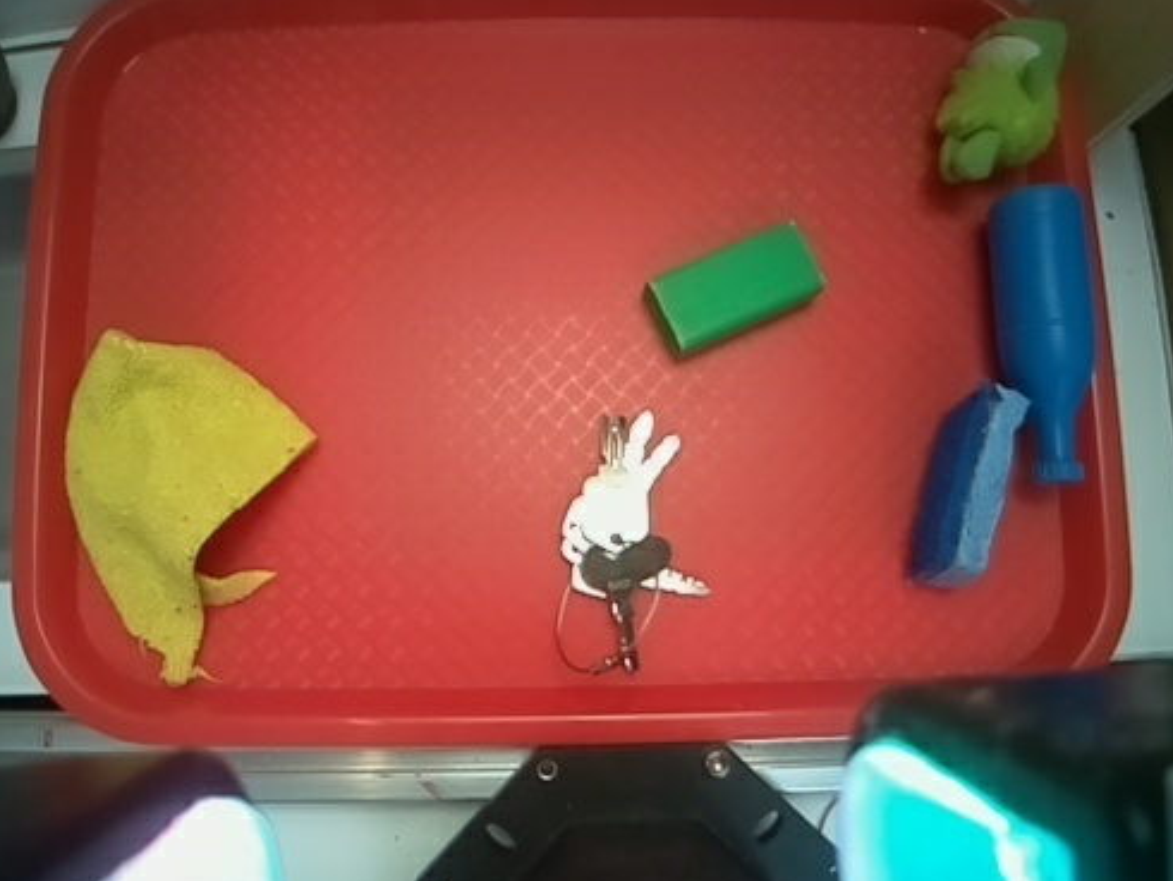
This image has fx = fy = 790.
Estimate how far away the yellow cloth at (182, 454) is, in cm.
31.6
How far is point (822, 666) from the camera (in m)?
0.311
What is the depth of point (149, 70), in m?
0.332
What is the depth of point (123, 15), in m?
0.319
